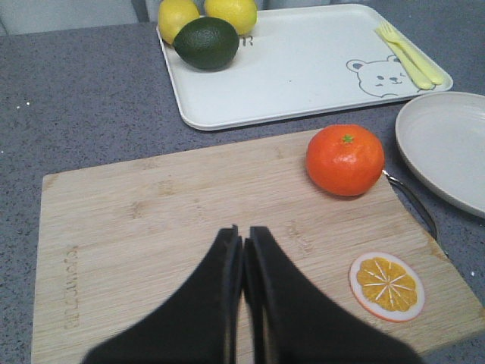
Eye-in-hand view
Input: If the camera were level and pointing due south, would the cutting board seen at (129, 227) be toward the west or east?
[A] west
[B] east
Output: [B]
Input: Dragging the plate seen at (440, 127) to the left in the image: toward the centre or away from the centre?
[A] away from the centre
[B] toward the centre
Output: [B]
